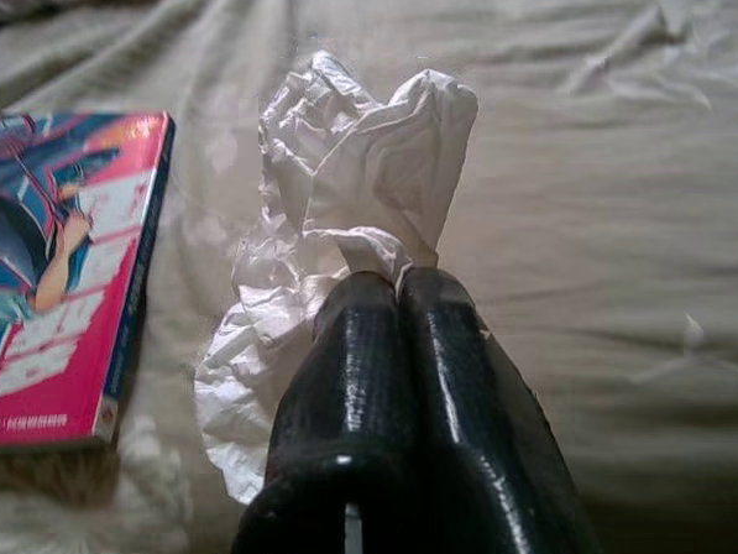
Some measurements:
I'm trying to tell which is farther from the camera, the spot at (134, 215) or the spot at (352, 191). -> spot at (134, 215)
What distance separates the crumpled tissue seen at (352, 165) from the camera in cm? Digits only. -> 11.4
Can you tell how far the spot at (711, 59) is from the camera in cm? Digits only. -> 38.1
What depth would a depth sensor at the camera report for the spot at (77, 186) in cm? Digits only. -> 28.6
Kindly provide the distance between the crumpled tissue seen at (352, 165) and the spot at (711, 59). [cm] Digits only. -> 40.8
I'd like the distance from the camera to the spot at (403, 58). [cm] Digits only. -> 37.7
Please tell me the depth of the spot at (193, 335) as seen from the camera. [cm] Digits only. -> 23.7
